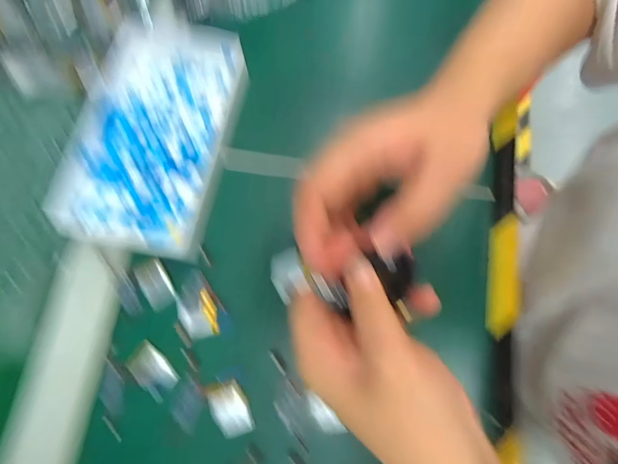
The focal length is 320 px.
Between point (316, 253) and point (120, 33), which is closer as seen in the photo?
point (316, 253)

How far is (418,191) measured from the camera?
0.522 feet

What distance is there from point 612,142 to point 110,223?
1.215ft

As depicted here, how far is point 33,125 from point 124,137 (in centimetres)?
10.3

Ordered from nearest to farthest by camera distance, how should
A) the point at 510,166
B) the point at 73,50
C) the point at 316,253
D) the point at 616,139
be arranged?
1. the point at 316,253
2. the point at 616,139
3. the point at 510,166
4. the point at 73,50

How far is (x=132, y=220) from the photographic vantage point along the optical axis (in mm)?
247

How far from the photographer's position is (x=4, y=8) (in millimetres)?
299

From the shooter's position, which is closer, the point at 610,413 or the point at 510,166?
the point at 610,413

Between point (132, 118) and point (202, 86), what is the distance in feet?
0.21

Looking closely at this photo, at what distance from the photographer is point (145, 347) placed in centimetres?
22.9

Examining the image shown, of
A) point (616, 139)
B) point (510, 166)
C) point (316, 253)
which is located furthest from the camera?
point (510, 166)

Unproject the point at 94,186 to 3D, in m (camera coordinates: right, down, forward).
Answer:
(-0.170, -0.036, 0.251)

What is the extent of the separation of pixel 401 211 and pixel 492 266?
13.2cm

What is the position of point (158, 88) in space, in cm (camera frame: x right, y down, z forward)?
(-13.0, -12.5, 27.5)

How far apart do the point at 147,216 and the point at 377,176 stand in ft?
0.60

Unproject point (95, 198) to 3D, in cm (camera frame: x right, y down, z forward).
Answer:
(-16.7, -2.7, 24.9)

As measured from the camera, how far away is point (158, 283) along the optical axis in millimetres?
239

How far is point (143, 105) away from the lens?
0.27 metres

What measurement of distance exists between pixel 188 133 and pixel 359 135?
172 millimetres

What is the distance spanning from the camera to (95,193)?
0.25 m

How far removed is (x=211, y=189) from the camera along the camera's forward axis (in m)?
0.25

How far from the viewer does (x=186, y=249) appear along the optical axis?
9.30 inches

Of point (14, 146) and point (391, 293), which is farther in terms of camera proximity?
point (14, 146)
